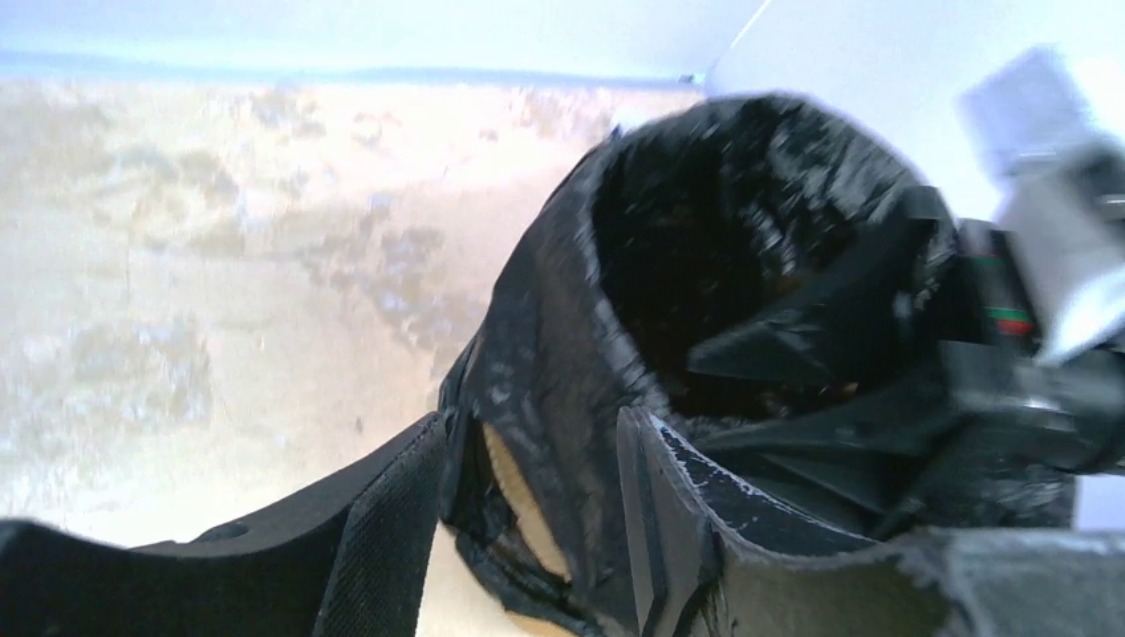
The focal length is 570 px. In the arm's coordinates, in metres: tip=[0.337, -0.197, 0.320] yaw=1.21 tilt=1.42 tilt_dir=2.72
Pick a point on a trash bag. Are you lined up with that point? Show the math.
Trash bag: at (717, 205)
Where the gripper would land if lowered vertically: (367, 578)
Offset right in the image: about 0.122 m
Offset up in the image: about 0.170 m
Image right, in the arm's axes = (cos(yaw), sin(yaw)) = (cos(1.21), sin(1.21)) = (0.353, 0.936)
Image up, in the arm's axes = (-sin(yaw), cos(yaw)) = (-0.936, 0.353)
Move = offset right * image right + offset up * image up = 0.122 * (0.353, 0.936) + 0.170 * (-0.936, 0.353) = (-0.116, 0.174) m
Goal = tip + move = (0.337, -0.197) + (-0.116, 0.174) = (0.221, -0.023) m
Length of the move = sqrt((-0.116)^2 + 0.174^2) = 0.209 m
Lined up (within 0.02 m)? 0.209 >= 0.02, so no
